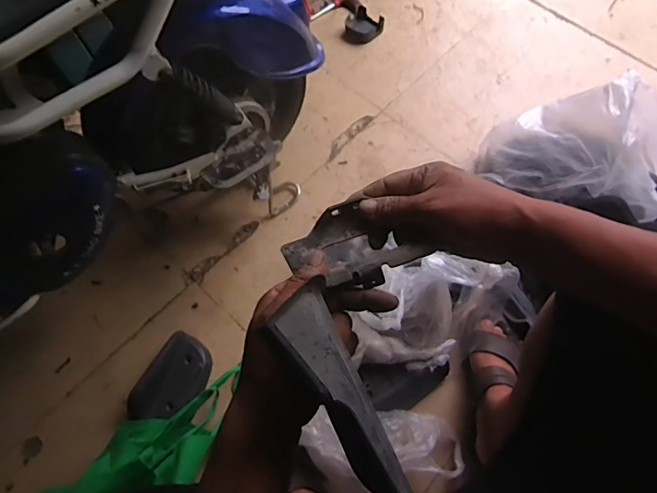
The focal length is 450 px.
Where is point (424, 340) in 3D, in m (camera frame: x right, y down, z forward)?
(0.174, 0.170, 0.809)

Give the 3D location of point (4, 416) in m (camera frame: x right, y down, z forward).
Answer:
(-0.570, 0.300, 0.839)

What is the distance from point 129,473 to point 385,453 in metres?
0.529

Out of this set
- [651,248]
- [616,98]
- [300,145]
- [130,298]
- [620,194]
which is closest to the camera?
[651,248]

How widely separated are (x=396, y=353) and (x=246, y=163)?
1.437 feet

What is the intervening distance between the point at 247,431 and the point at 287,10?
2.155 ft

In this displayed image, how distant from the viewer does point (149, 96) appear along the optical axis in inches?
28.82

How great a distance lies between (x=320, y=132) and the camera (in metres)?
1.081

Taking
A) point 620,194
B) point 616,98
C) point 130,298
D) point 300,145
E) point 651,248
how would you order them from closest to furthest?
point 651,248 < point 616,98 < point 620,194 < point 130,298 < point 300,145

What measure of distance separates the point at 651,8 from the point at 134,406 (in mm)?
1612

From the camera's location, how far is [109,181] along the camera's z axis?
2.256 ft

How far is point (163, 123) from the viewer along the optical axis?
767mm

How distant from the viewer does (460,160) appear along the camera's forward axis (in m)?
1.024

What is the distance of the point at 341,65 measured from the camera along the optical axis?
1.154 metres

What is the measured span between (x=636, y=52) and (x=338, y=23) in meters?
0.794

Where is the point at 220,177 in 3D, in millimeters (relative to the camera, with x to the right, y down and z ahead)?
(-178, -115, 766)

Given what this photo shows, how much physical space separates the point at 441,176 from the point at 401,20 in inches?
40.07

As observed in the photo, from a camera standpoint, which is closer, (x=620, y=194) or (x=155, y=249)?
(x=620, y=194)

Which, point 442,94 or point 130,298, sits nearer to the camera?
point 130,298

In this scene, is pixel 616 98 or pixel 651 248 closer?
pixel 651 248

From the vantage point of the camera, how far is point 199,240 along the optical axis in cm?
98.5

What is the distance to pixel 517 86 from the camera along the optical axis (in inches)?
44.10

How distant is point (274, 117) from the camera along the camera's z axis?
35.35 inches
